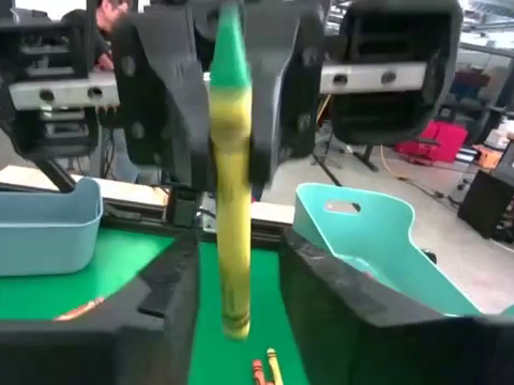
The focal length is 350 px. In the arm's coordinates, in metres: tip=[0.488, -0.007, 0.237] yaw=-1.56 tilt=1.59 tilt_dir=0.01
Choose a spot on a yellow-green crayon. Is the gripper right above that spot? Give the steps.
Yellow-green crayon: pixel (230, 76)
Going straight down, the gripper lands at: (247, 248)
Error right in the picture ≈ -0.016 m
Error up in the picture ≈ -0.025 m (measured in the arm's xy plane; from this camera angle, the point appears above the landing spot)
Picture right, in the arm's axes = (cos(yaw), sin(yaw)) = (cos(-1.56), sin(-1.56)) = (0.011, -1.000)
Picture up, in the arm's axes = (-sin(yaw), cos(yaw)) = (1.000, 0.011)
Move = error right × picture right + error up × picture up = -0.016 × (0.011, -1.000) + (-0.025) × (1.000, 0.011) = (-0.025, 0.016) m
Goal = tip + move = (0.488, -0.007) + (-0.025, 0.016) = (0.463, 0.009) m
Distance to move = √((-0.025)² + 0.016²) = 0.030 m
Lined up (within 0.02 m)? 0.030 ≥ 0.02, so no
